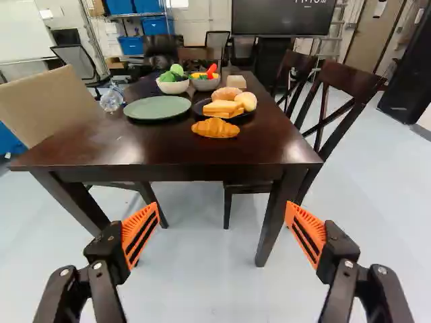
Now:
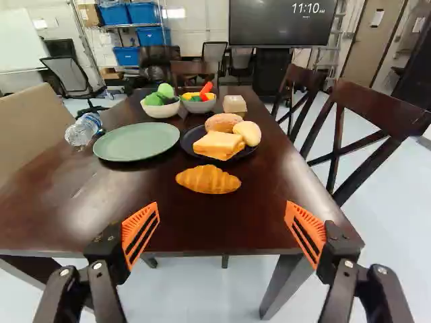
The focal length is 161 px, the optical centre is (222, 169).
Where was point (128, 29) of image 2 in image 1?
[132, 19]
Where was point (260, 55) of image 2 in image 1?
[262, 44]
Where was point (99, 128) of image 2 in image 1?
[123, 100]
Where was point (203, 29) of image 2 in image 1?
[206, 19]
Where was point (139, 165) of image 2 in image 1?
[160, 123]
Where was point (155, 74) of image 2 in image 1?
[159, 63]
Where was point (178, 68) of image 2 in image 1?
[184, 54]
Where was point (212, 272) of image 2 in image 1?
[215, 233]
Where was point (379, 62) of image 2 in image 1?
[380, 53]
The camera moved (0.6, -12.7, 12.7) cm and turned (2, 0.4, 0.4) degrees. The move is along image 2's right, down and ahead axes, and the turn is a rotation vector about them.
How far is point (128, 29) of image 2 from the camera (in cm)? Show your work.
In image 1: (132, 19)
Lens distortion: small
Without the rotation = (132, 19) rotated by (-2, -0.4, -0.4) degrees = (132, 29)
Shift in x = 132 − 128 = 4 px, too small to triangulate
Depth ≈ 309.3 cm
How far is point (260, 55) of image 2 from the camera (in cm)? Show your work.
In image 1: (262, 44)
Lens distortion: small
Without the rotation = (262, 44) rotated by (-2, -0.4, -0.4) degrees = (259, 53)
Shift in y = 53 − 55 = -2 px, too small to triangulate
Depth ≈ 300.8 cm
